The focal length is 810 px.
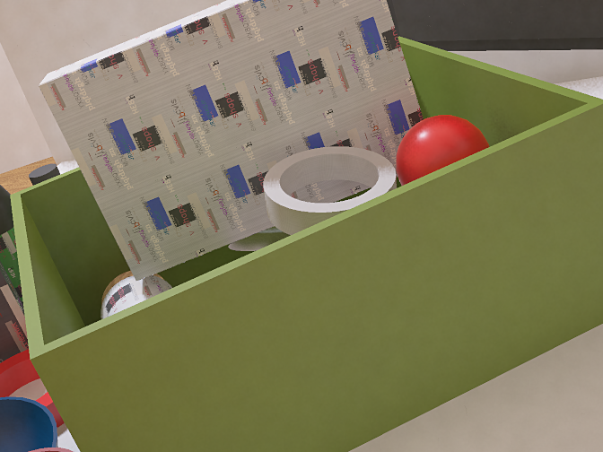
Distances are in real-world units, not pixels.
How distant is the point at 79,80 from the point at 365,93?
0.754ft

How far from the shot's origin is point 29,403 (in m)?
0.63

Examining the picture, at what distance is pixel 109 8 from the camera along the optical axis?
3.768ft

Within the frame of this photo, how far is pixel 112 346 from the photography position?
0.48m

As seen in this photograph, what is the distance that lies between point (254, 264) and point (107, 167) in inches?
8.81

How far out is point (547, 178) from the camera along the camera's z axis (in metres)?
0.55

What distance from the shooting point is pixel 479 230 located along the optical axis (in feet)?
1.78

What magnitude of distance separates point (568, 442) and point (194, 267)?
0.40m

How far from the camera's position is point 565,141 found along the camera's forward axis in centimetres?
54.1

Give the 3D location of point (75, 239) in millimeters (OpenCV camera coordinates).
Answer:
(-210, 12, 747)

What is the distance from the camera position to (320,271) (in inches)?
20.03

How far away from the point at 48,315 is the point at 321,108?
10.81 inches

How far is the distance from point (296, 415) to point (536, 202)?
0.705 ft

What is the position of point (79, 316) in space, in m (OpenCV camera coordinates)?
(-0.211, 0.086, 0.765)

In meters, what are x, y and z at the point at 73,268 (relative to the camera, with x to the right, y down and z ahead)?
(-0.215, 0.040, 0.756)

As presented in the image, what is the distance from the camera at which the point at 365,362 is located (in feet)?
1.79

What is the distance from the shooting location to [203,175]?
0.67 metres
